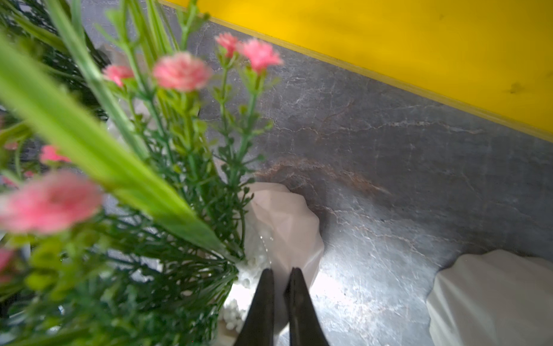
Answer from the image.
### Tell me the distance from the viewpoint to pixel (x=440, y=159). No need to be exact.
142 millimetres

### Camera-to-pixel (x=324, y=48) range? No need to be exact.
167 millimetres

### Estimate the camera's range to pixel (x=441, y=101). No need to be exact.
140 millimetres

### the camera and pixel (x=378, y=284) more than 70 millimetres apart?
yes

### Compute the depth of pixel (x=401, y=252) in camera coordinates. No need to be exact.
153 millimetres

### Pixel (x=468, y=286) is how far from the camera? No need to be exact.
137 millimetres

